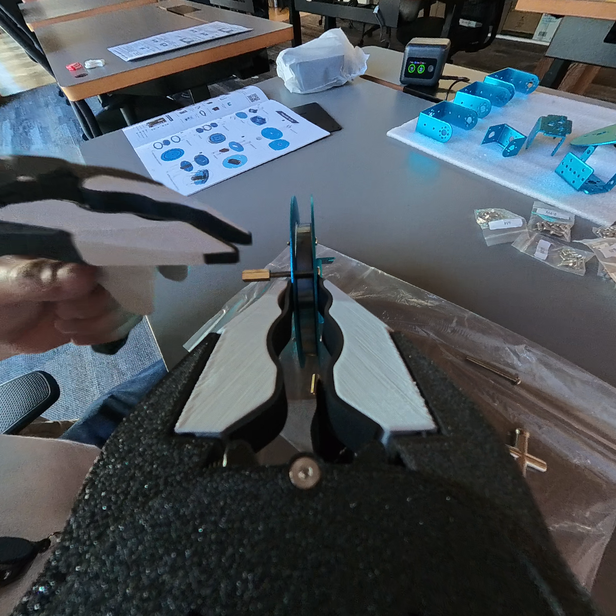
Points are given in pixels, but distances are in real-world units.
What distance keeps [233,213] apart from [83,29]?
5.488ft

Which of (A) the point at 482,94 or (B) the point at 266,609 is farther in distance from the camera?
(A) the point at 482,94

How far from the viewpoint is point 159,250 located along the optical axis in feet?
0.379

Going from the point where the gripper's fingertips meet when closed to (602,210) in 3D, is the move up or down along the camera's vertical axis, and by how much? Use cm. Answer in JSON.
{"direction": "up", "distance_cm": 9.2}

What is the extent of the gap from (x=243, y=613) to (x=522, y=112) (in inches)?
25.08

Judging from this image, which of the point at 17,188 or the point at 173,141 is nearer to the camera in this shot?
the point at 17,188

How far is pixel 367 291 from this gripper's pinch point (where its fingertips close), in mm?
119

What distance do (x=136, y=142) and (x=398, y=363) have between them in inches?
23.95

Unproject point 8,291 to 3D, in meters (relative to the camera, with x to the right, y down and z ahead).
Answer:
(-0.150, -0.008, 0.129)

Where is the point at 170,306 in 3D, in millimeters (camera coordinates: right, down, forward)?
(-143, -1, 267)

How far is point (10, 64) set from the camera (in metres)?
4.032

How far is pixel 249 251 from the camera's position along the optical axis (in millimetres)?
302

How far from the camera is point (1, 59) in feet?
13.827

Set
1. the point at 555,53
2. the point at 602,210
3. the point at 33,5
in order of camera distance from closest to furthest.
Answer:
the point at 602,210, the point at 555,53, the point at 33,5

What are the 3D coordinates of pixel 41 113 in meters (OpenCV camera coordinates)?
(-2.907, -2.117, 2.817)

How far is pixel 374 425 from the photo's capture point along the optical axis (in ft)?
0.211

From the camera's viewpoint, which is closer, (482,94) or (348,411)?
(348,411)

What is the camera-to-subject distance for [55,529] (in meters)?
0.185

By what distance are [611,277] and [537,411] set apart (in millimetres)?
164

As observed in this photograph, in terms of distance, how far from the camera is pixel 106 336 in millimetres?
182

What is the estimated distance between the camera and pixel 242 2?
6.945 feet

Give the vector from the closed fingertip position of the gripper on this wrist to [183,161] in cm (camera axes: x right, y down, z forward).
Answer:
(-20.3, -22.6, 27.2)

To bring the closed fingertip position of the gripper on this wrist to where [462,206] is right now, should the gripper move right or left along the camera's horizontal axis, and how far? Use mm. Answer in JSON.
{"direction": "right", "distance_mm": 188}

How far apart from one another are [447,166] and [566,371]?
0.969ft

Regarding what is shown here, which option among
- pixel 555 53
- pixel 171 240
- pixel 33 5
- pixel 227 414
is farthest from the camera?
pixel 33 5

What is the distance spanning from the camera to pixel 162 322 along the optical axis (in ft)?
0.842
